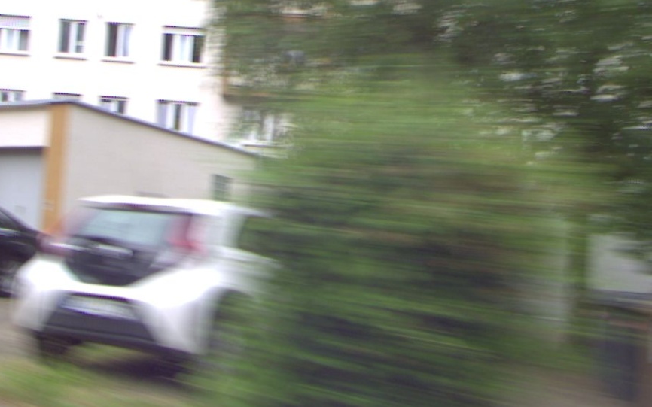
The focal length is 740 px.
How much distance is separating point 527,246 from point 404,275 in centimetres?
53

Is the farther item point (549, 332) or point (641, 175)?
point (641, 175)

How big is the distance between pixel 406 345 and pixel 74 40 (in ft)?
87.1

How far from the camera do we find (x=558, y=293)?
132 inches

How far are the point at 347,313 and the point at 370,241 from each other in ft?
1.12

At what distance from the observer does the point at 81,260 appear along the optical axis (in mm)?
5659

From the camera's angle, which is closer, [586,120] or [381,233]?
[381,233]

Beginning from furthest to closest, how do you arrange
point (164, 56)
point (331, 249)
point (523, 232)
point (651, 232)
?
1. point (164, 56)
2. point (651, 232)
3. point (331, 249)
4. point (523, 232)

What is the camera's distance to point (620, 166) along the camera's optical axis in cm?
1119

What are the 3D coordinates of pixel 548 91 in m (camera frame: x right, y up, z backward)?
(2.82, 1.37, -9.88)

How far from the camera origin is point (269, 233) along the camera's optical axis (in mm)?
3613

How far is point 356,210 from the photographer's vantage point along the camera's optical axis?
134 inches

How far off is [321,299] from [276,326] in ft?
1.13

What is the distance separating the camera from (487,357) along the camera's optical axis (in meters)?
3.35

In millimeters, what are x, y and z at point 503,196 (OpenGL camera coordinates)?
(788, 26, -3430)

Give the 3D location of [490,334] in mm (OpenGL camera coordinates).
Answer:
(716, -556, -3332)

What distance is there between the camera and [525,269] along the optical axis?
11.1 feet

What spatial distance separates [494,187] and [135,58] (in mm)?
25481

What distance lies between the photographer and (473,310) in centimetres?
334

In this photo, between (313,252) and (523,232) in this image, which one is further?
(313,252)

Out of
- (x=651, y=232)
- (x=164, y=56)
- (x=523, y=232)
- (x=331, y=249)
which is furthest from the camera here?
(x=164, y=56)

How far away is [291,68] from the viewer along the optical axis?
1088cm

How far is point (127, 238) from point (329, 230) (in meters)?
2.72
